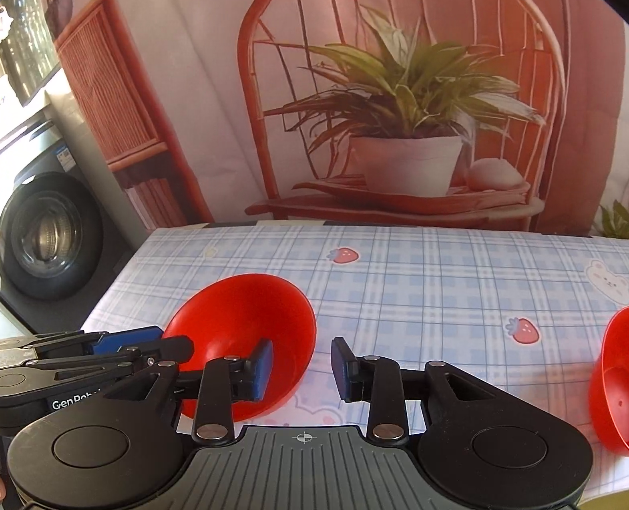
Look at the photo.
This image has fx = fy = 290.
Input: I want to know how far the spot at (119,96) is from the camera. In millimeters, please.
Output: 345 millimeters.
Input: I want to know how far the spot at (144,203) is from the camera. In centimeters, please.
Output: 49.6 centimeters.
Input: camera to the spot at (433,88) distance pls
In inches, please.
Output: 11.0 inches.
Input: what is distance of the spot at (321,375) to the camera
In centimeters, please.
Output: 20.5 centimeters.
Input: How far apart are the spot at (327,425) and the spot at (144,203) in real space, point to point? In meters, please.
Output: 0.506 meters.
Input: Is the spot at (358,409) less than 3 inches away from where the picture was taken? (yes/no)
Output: No.
